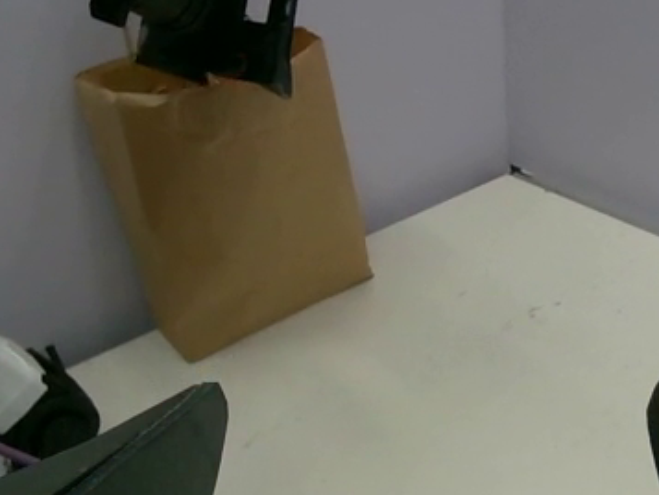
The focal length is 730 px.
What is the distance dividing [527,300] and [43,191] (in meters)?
0.56

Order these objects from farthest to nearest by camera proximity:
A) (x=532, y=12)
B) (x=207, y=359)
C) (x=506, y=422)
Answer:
(x=532, y=12) > (x=207, y=359) > (x=506, y=422)

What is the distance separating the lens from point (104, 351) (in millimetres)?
903

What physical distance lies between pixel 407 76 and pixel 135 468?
3.213 ft

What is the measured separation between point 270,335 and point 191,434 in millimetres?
739

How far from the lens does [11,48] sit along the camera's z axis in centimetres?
79.0

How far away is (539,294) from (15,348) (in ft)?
1.80

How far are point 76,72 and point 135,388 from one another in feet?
1.12

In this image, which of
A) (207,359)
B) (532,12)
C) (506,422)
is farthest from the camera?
(532,12)

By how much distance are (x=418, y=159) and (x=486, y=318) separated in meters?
0.36

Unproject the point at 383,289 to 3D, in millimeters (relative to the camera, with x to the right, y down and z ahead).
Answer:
(68, 52, 910)

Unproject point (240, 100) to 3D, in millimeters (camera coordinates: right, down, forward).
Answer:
(-85, -144, 748)

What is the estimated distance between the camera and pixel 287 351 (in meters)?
0.83

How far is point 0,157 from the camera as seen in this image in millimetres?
820

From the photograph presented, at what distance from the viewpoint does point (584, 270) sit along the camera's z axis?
863 mm

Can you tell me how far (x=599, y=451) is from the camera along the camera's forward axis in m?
0.61

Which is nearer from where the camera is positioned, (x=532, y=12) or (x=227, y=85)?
(x=227, y=85)

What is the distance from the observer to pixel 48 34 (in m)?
0.80

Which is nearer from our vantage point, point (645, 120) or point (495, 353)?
point (495, 353)

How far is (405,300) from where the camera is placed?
880mm

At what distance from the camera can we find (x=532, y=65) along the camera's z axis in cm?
106.8

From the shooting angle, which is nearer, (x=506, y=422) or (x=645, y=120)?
(x=506, y=422)

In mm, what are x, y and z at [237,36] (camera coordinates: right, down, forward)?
(-73, -171, 617)
